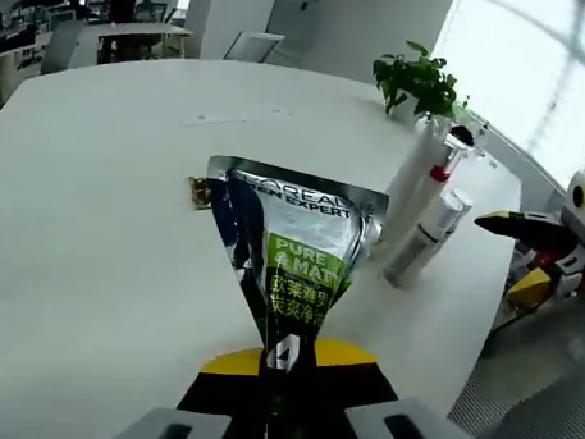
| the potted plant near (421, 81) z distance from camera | 80.9 cm |
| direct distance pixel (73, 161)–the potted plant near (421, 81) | 103.2 cm |
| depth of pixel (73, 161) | 28.9 cm |
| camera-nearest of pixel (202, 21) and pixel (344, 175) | pixel (344, 175) |
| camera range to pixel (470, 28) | 158.5 cm |
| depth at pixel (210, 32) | 216.9 cm |
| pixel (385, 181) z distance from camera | 50.9 cm |
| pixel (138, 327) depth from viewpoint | 18.3 cm |
